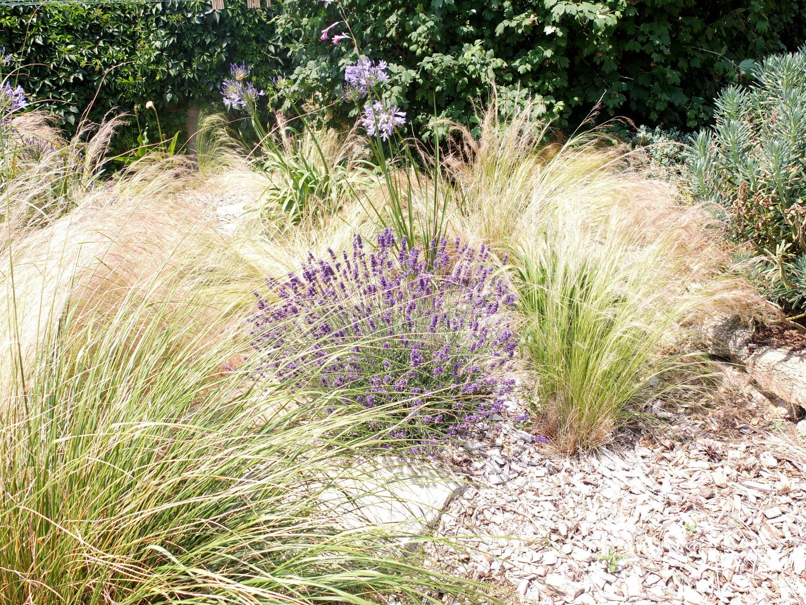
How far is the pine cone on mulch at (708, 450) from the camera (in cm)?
240.6
